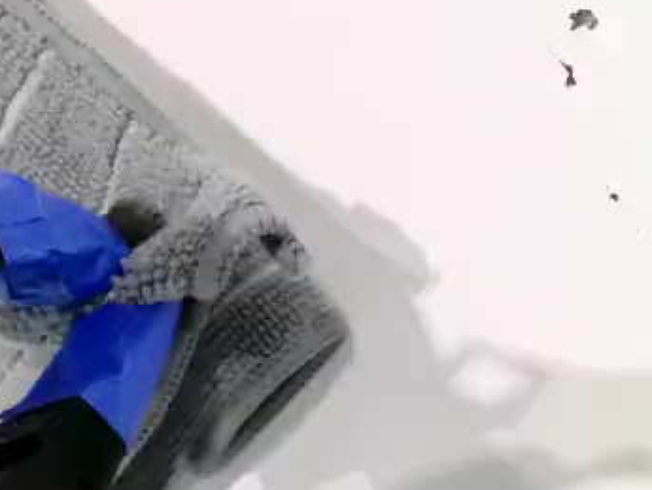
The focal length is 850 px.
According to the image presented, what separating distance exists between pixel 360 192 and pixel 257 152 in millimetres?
22

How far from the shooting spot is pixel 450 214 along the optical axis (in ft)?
0.515

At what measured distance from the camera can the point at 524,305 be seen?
0.513ft

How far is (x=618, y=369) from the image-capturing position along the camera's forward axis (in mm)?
153

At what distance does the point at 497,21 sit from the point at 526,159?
24 mm

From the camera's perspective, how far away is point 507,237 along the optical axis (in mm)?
155

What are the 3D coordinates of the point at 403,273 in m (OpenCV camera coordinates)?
(0.014, 0.005, 0.163)

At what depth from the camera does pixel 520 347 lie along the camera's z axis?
15.8 cm

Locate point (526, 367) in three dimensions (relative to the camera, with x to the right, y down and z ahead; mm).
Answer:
(35, 22, 159)

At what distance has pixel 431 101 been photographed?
15.3 centimetres

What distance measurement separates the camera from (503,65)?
148 mm

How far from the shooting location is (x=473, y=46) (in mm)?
149

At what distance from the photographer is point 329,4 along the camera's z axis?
15.5cm

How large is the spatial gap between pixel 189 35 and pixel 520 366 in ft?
0.290

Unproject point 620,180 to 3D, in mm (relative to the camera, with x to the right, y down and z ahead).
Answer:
(48, -11, 147)

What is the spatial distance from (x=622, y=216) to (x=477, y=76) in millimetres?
33

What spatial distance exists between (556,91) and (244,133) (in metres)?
0.058
